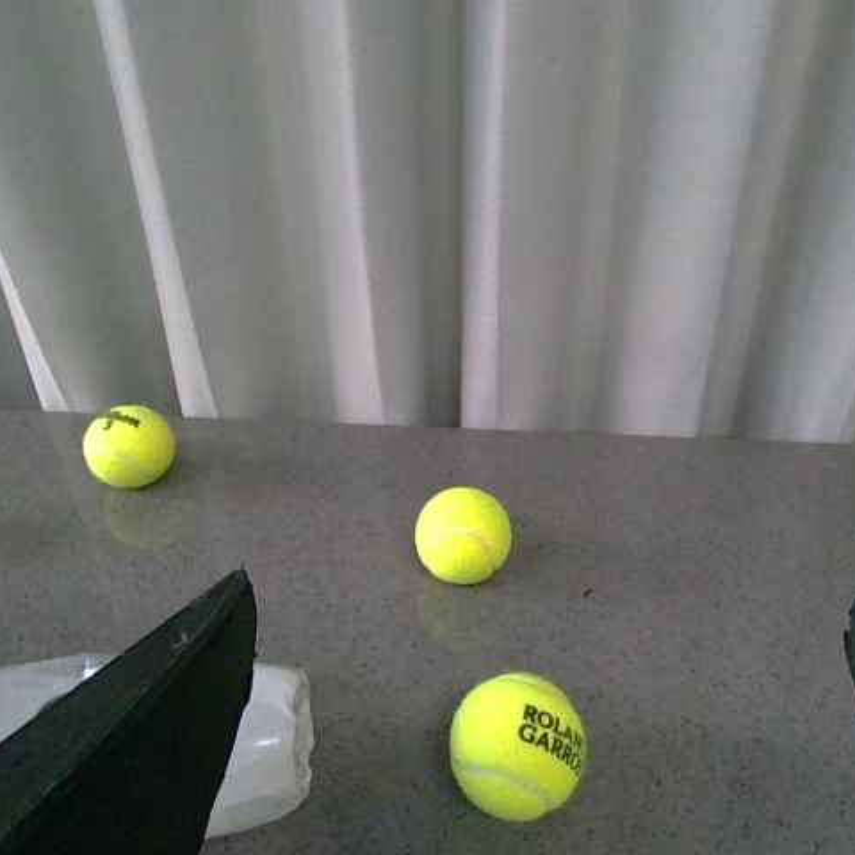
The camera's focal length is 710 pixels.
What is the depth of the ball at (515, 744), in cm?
32.5
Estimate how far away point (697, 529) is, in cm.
58.5
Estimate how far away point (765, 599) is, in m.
0.513
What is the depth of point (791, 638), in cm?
47.8
